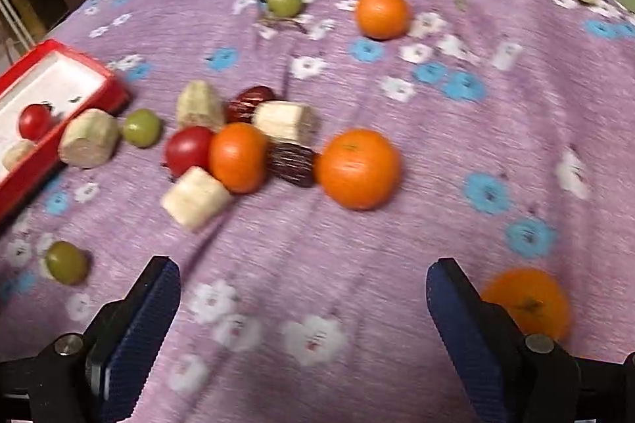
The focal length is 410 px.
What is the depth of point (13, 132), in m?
0.313
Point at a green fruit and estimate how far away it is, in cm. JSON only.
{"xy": [66, 262], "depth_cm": 18.5}
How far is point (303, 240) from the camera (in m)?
0.179
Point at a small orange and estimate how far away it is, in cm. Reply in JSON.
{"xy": [383, 13], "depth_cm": 24.1}
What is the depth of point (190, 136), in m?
0.206
